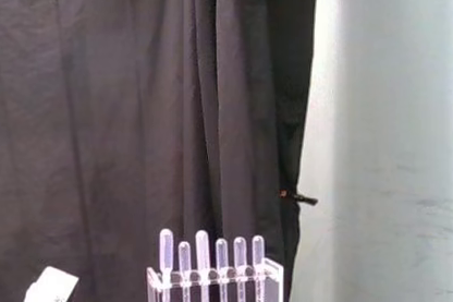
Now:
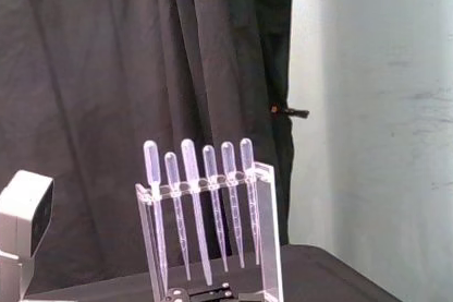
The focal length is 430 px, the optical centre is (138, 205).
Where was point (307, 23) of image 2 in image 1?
[321, 115]
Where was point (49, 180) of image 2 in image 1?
[74, 281]
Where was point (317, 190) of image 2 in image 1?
[319, 275]
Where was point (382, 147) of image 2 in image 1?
[387, 245]
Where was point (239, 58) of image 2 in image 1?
[255, 146]
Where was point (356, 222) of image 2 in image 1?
out of view
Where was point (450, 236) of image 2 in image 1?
out of view
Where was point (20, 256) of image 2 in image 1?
out of view
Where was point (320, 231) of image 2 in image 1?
out of view
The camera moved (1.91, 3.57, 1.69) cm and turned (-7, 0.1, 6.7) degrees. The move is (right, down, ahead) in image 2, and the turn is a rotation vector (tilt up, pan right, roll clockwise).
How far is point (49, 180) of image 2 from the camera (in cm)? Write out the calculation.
Same point in image 1: (74, 281)
Lens distortion: small
Corrected for the turn = (74, 281) rotated by (7, -0.1, -6.7) degrees = (80, 235)
Parallax in y = 235 − 180 = 55 px
Pixels from centre = 235 − 205 = 30 px
Depth = (focal length × move down − pixels from centre × move ahead) ÷ parallax = (430 × 3.57 − 30 × 1.69) ÷ 55 = (1535.1 − 50.7) ÷ 55 = 1484.4 ÷ 55 = 27.0 cm
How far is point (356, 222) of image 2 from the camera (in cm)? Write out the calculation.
Same point in image 1: out of view, so can't triangulate
Estimated depth ≈ 113.6 cm
